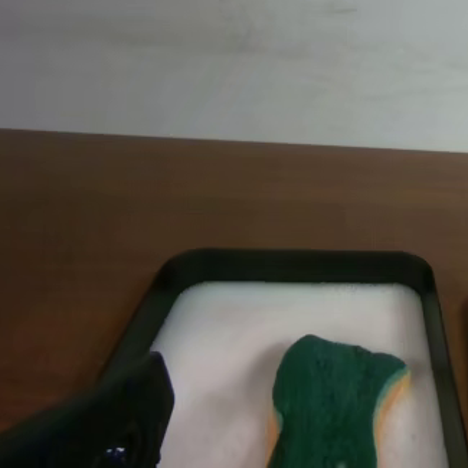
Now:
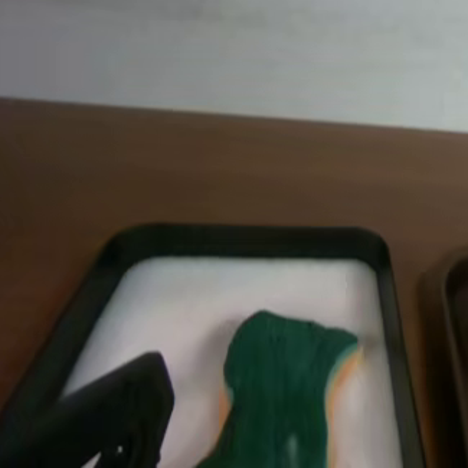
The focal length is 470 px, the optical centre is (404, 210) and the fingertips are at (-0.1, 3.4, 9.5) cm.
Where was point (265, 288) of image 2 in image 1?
[312, 313]
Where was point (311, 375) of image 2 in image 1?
[359, 401]
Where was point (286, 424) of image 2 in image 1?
[335, 450]
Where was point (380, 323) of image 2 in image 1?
[427, 348]
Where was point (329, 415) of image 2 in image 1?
[377, 442]
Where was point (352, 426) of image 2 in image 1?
[401, 455]
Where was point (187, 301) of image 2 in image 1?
[237, 326]
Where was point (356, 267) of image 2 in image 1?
[400, 291]
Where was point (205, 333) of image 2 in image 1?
[253, 357]
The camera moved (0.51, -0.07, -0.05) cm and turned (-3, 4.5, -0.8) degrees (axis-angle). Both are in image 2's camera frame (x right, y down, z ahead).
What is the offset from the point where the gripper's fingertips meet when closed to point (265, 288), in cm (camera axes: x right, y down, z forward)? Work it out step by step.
Same point in image 1: (312, 313)
Lens distortion: small
With the camera's turn undone = (312, 313) rotated by (3, -4.5, 0.8) degrees = (273, 288)
Parallax in x = 273 - 265 = 8 px, too small to triangulate
Estimated depth ~ 32.7 cm
Right of the camera = (x - centre x) * depth / focal length = (265 - 404) * 32.7 / 470 = -9.7 cm
Down from the camera = (y - centre y) * depth / focal length = (288 - 210) * 32.7 / 470 = 5.4 cm
Offset = (right, down, depth) - fingertips = (-9.7, 5.4, 32.7) - (-0.1, 3.4, 9.5) = (-9.6, 2.0, 23.2) cm
Between the fingers? no
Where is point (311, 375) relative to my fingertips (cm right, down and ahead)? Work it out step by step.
Same point in image 1: (359, 401)
Lens distortion: small
With the camera's turn undone = (359, 401) rotated by (3, -4.5, 0.8) degrees = (320, 374)
Parallax in x = 320 - 311 = 9 px, too small to triangulate
Estimated depth ~ 24.8 cm
Right of the camera = (x - centre x) * depth / focal length = (311 - 404) * 24.8 / 470 = -4.9 cm
Down from the camera = (y - centre y) * depth / focal length = (375 - 210) * 24.8 / 470 = 8.7 cm
Offset = (right, down, depth) - fingertips = (-4.9, 8.7, 24.8) - (-0.1, 3.4, 9.5) = (-4.8, 5.3, 15.3) cm
Between the fingers? no
